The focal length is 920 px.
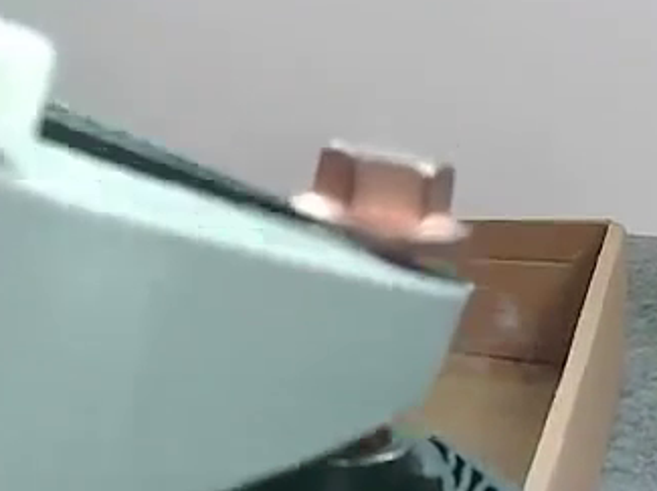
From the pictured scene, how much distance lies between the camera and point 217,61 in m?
0.477

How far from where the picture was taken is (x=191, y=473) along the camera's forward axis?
0.073 m

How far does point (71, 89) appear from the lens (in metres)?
0.519

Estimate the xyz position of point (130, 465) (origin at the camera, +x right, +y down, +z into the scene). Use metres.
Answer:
(-0.014, 0.016, 0.067)

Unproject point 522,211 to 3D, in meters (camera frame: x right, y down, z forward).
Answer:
(0.097, -0.017, 0.456)

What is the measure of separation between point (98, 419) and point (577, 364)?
206mm

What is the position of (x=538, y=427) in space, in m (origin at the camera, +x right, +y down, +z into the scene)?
(0.078, 0.067, 0.334)

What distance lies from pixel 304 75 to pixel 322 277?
0.390 metres

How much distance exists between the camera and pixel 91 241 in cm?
6.0

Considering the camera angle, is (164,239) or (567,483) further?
(567,483)

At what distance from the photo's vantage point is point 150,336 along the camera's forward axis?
0.066 metres

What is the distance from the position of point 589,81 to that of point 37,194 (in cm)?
38.9

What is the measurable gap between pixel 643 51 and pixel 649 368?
14.2 cm

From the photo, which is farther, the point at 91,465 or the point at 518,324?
the point at 518,324

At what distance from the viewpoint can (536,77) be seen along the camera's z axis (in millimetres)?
421

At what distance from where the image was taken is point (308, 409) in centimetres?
8.5

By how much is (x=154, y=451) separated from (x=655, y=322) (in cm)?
35.2

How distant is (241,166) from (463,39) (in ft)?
0.475

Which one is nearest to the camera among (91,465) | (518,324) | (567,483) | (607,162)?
(91,465)

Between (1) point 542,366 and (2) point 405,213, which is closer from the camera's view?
(2) point 405,213

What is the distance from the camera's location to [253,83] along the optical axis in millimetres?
476

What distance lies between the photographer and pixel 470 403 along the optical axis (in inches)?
13.90

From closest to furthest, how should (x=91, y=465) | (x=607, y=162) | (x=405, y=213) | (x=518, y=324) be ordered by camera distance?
(x=91, y=465) < (x=405, y=213) < (x=518, y=324) < (x=607, y=162)
